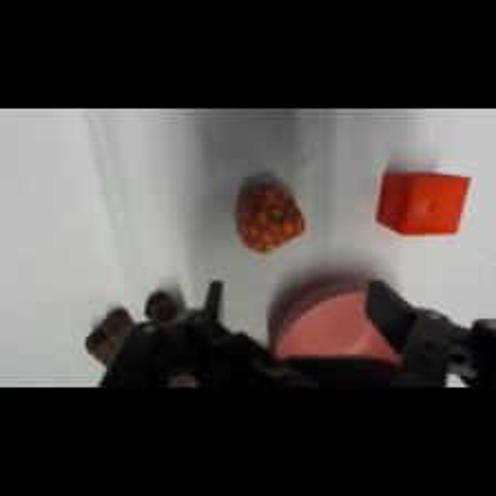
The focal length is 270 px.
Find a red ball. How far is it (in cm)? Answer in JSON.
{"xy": [269, 215], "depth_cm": 25.4}
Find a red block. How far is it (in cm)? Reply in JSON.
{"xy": [424, 202], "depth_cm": 26.0}
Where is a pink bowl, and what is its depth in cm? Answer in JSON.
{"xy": [328, 326], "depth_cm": 35.7}
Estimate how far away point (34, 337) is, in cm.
34.4
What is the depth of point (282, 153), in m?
0.286
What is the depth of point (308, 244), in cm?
32.1
